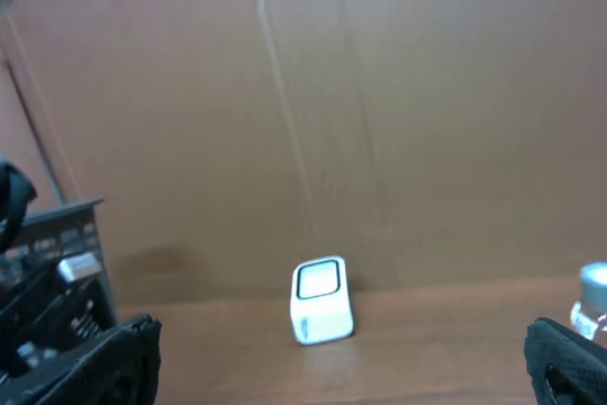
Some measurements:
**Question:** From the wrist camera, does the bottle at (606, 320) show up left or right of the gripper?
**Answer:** For the bottle at (606, 320), it's right.

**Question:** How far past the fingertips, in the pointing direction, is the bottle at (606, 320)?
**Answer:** 12.1 cm.

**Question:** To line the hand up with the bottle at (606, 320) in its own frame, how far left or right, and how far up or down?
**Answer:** Move the gripper 17.4 cm right and 10.6 cm down.

